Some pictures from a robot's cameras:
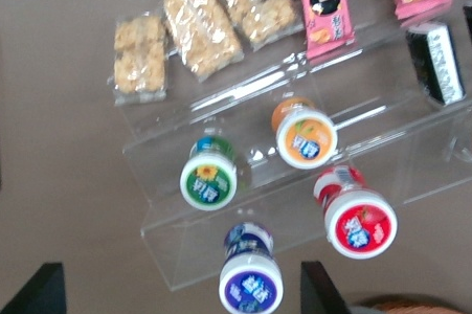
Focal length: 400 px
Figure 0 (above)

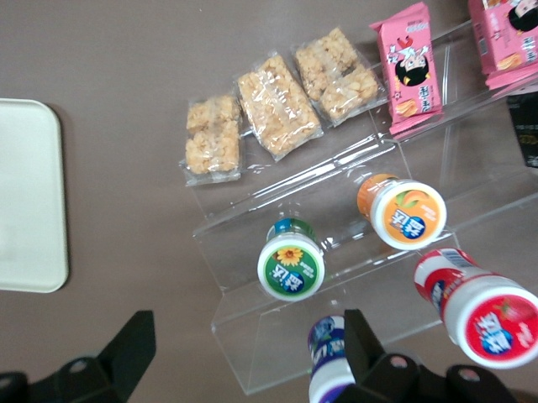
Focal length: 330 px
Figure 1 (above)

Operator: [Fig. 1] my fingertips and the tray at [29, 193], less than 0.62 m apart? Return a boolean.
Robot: True
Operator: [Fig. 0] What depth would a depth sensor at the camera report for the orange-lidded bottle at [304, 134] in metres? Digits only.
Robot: 0.37
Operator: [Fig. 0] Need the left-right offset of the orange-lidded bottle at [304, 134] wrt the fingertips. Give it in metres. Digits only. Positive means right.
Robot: 0.09
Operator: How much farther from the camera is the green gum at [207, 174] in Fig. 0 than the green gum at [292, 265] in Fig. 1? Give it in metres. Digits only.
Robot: 0.13
